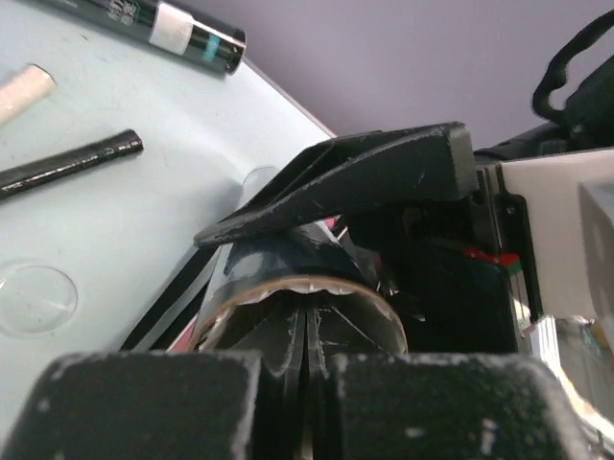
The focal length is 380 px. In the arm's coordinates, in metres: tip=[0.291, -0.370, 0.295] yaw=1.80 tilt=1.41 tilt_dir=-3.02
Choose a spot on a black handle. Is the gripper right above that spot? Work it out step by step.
Black handle: pixel (72, 161)
Where the gripper would land: (305, 277)
Error right in the picture ≈ -0.106 m
Error up in the picture ≈ 0.182 m
Picture right, in the arm's axes = (cos(yaw), sin(yaw)) = (cos(1.80), sin(1.80)) = (-0.227, 0.974)
Picture up, in the arm's axes = (-sin(yaw), cos(yaw)) = (-0.974, -0.227)
Move = error right × picture right + error up × picture up = -0.106 × (-0.227, 0.974) + 0.182 × (-0.974, -0.227) = (-0.153, -0.145) m
New position = tip + move = (0.291, -0.370) + (-0.153, -0.145) = (0.138, -0.515) m
Length of the move = √((-0.153)² + (-0.145)²) = 0.211 m
Lined up (within 0.02 m)? 0.211 ≥ 0.02, so no
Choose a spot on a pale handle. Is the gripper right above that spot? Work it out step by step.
Pale handle: pixel (24, 91)
Where the gripper would land: (305, 277)
Error right in the picture ≈ -0.164 m
Error up in the picture ≈ 0.244 m
Picture right, in the arm's axes = (cos(yaw), sin(yaw)) = (cos(1.80), sin(1.80)) = (-0.227, 0.974)
Picture up, in the arm's axes = (-sin(yaw), cos(yaw)) = (-0.974, -0.227)
Move = error right × picture right + error up × picture up = -0.164 × (-0.227, 0.974) + 0.244 × (-0.974, -0.227) = (-0.200, -0.215) m
New position = tip + move = (0.291, -0.370) + (-0.200, -0.215) = (0.091, -0.585) m
Length of the move = √((-0.200)² + (-0.215)²) = 0.294 m
Lined up (within 0.02 m)? 0.294 ≥ 0.02, so no
